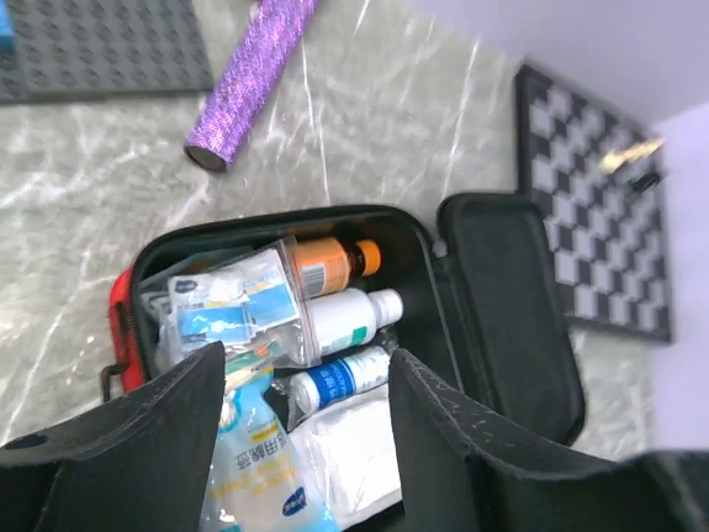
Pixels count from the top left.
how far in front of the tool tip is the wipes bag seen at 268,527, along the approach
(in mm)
9 millimetres in the pointing direction.
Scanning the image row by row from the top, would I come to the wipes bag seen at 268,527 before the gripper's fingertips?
No.
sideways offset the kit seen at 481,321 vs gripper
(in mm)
122 millimetres right.
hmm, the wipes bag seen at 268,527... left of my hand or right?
Left.
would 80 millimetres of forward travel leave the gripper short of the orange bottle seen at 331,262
Yes
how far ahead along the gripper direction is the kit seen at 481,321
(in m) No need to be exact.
Roughly 0.14 metres ahead of the tips.
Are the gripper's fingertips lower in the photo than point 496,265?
Yes.
